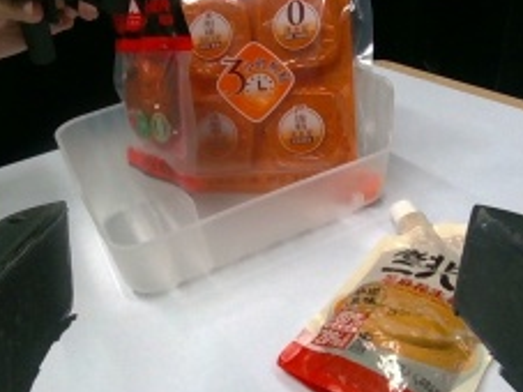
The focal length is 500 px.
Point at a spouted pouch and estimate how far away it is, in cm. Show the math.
Location: (397, 333)
Edges: (349, 283), (485, 369)
Span in pixels = sqrt((485 - 349)**2 + (369 - 283)**2) = 161 px
Physical span ~ 8.6 cm
Depth = focal length * physical span / span in pixels = 500 * 8.6 / 161 = 26.7 cm
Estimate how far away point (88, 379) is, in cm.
29.8
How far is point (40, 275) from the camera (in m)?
0.08
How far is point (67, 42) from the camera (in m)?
1.26
